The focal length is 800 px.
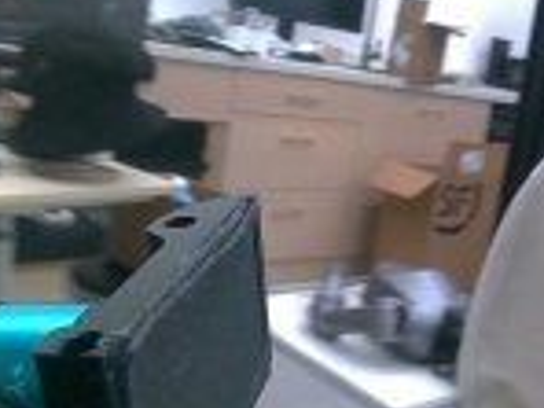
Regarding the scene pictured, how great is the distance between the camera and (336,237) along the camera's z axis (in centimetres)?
328.2

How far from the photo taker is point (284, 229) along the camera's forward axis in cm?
312.7

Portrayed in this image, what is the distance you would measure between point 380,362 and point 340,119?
1.096 m

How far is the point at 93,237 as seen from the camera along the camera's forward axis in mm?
2803

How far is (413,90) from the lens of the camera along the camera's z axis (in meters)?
3.354

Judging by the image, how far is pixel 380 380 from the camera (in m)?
2.314

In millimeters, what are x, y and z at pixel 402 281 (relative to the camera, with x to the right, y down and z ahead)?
(411, 244, 2502)

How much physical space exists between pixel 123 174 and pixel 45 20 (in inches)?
15.03

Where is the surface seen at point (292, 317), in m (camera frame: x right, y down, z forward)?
(0.078, 0.388, 2.785)

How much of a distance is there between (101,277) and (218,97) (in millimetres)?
1243

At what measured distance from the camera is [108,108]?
5.168 ft

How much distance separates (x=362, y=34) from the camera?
11.900ft

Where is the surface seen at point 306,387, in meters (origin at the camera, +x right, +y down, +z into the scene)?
(0.106, 0.527, 2.332)

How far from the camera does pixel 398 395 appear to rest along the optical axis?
223.5 cm

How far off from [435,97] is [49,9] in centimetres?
200.3

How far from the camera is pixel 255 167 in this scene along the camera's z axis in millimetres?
2990

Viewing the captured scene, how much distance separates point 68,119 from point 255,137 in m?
1.446
